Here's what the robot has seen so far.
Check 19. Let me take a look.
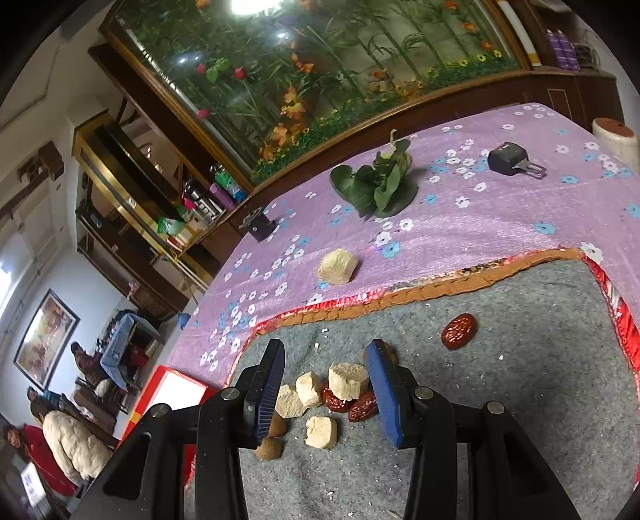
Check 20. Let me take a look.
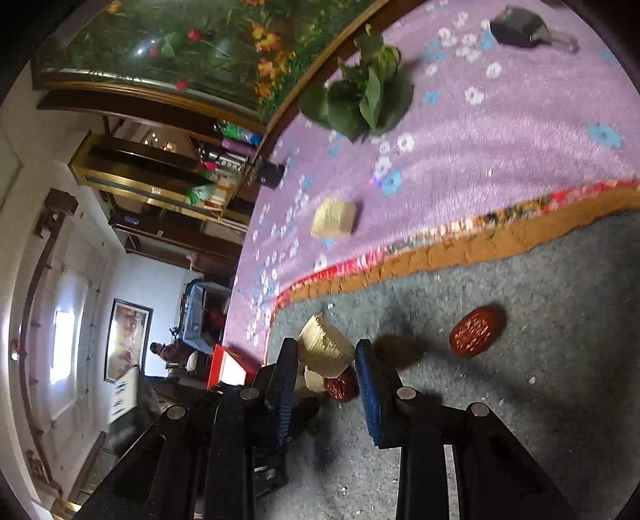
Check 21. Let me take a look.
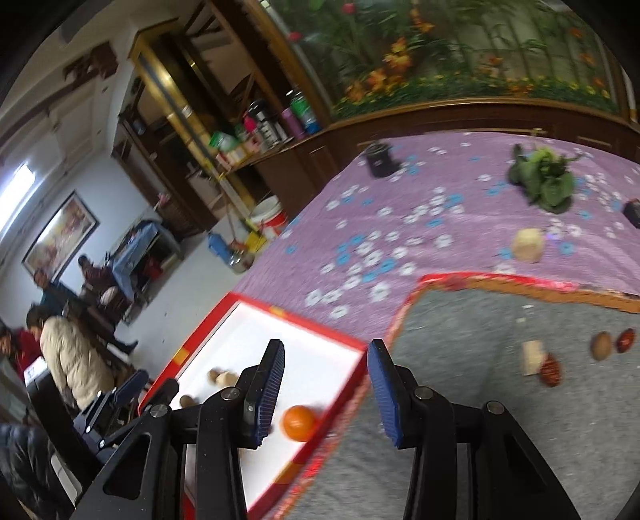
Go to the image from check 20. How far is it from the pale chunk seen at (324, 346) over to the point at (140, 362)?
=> 5634 mm
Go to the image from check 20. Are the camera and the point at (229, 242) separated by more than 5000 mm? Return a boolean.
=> False
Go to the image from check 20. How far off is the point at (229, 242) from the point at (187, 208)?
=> 1832 mm
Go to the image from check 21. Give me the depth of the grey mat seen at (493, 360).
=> 168 mm
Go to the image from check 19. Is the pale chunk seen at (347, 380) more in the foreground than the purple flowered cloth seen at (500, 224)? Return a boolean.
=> True
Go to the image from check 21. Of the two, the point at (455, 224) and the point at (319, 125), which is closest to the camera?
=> The point at (455, 224)
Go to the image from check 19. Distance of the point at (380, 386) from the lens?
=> 88 mm
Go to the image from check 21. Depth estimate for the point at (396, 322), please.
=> 239 mm
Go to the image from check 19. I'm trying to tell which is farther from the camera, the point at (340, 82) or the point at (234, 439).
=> The point at (340, 82)
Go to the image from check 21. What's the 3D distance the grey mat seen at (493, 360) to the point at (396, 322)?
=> 105 mm
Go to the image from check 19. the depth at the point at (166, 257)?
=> 2083 mm
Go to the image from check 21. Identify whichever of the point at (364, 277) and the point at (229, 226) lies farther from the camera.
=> The point at (229, 226)
